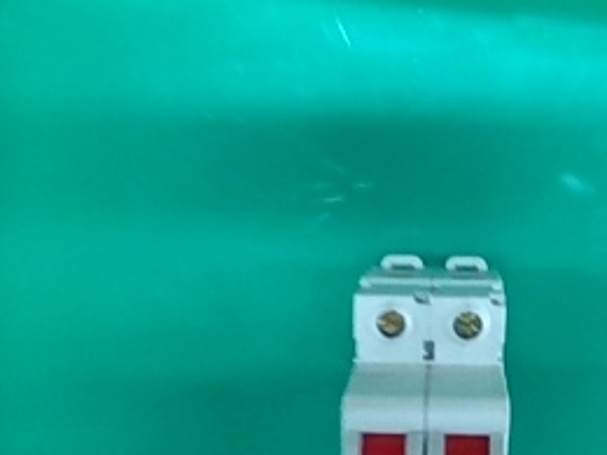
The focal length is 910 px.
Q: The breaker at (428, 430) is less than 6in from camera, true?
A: nope
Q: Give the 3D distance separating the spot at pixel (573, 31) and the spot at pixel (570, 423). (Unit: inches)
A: 4.4in
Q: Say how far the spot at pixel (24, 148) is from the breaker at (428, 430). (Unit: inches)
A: 5.6in
